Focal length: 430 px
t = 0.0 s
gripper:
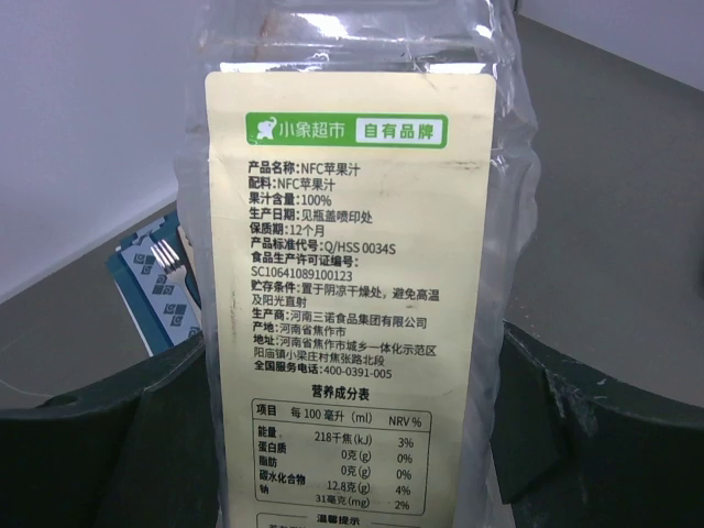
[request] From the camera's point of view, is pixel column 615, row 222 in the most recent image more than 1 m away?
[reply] No
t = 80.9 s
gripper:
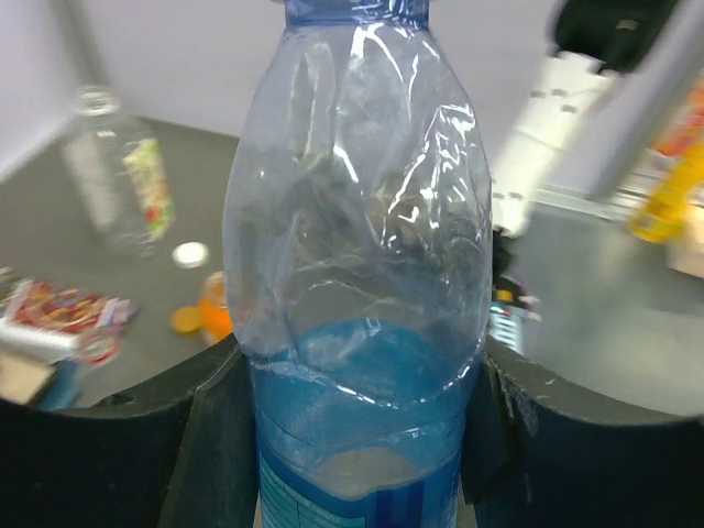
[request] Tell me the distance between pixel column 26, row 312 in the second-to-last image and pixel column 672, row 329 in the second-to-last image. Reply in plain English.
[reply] ~0.801 m
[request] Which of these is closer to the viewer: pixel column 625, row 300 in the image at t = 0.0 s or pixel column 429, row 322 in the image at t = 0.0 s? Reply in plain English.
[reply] Pixel column 429, row 322 in the image at t = 0.0 s is nearer the lens.
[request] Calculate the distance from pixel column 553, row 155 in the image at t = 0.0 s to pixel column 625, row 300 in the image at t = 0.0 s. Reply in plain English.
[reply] Around 0.231 m.
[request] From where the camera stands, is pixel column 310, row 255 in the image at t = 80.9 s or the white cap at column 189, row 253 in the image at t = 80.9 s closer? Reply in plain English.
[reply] Pixel column 310, row 255 in the image at t = 80.9 s, by the look of it.
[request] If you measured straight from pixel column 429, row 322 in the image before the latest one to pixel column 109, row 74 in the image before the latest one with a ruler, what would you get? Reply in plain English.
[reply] approx 0.619 m
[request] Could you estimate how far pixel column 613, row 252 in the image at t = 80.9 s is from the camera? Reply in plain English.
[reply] The depth is 0.728 m.
